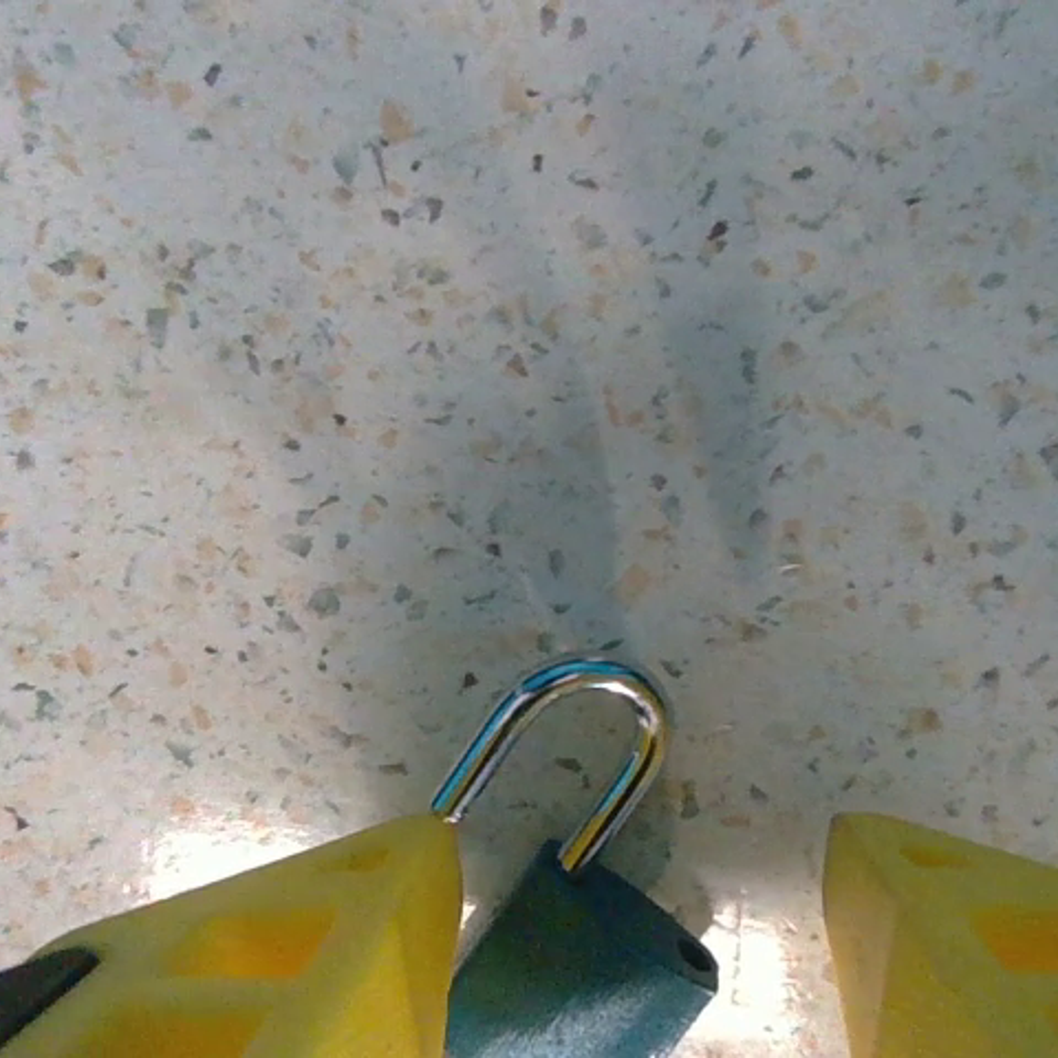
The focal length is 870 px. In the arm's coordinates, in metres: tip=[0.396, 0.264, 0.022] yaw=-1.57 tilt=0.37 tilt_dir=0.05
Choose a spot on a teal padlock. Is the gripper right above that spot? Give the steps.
Teal padlock: pixel (571, 953)
Going straight down, the gripper lands at: (643, 827)
Offset right in the picture: about -0.007 m
Offset up in the picture: about -0.008 m
Picture right, in the arm's axes = (cos(yaw), sin(yaw)) = (cos(-1.57), sin(-1.57)) = (0.001, -1.000)
Picture up, in the arm's axes = (-sin(yaw), cos(yaw)) = (1.000, 0.001)
Move = offset right * picture right + offset up * picture up = -0.007 * (0.001, -1.000) + (-0.008) * (1.000, 0.001) = (-0.008, 0.007) m
Goal = tip + move = (0.396, 0.264) + (-0.008, 0.007) = (0.388, 0.271) m
Length of the move = sqrt((-0.008)^2 + 0.007^2) = 0.011 m
Lined up (within 0.02 m)? 0.011 < 0.02, so yes
